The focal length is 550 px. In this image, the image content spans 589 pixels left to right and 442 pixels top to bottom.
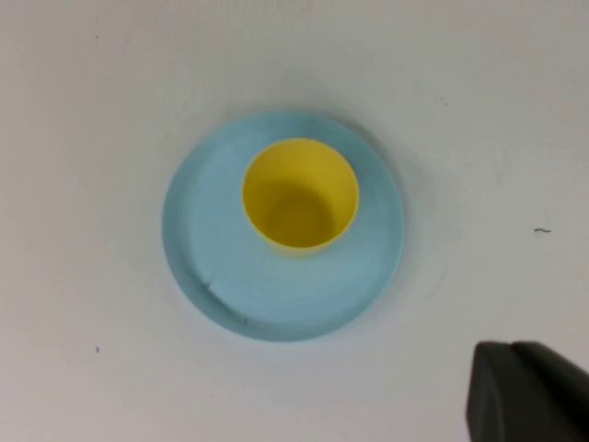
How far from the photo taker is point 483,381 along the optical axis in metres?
0.11

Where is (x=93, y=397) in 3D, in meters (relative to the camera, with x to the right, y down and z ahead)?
(-0.144, 0.127, 0.418)

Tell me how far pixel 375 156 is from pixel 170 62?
194 millimetres

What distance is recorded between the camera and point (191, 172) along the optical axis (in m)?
0.45

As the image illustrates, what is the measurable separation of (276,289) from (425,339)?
123 millimetres

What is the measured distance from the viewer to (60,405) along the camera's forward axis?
41.6 cm

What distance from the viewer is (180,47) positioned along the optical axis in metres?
0.49

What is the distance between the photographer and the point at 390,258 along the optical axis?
1.467 ft

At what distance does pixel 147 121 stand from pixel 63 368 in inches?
8.21

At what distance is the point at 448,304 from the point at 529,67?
22.7 cm

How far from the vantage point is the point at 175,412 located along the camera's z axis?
0.42 metres

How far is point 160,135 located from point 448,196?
0.810ft

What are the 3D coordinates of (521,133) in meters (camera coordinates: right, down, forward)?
(0.202, -0.081, 0.484)

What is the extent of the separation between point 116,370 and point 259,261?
135 mm

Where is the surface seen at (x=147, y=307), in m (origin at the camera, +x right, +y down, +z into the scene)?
(-0.108, 0.062, 0.433)

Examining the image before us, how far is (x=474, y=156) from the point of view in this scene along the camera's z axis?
18.81 inches

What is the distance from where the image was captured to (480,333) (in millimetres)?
441

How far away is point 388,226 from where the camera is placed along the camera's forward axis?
45.4cm
